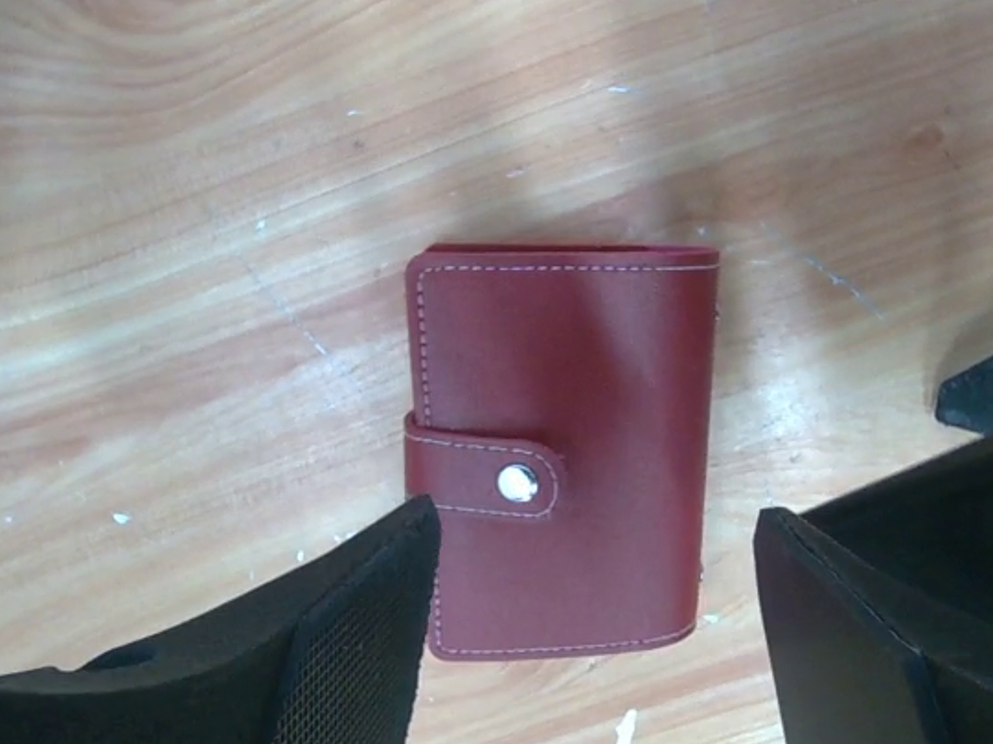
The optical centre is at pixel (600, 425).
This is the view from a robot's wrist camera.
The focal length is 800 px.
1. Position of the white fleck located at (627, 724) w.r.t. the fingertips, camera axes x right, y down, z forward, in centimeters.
(0.9, 7.5, 9.9)
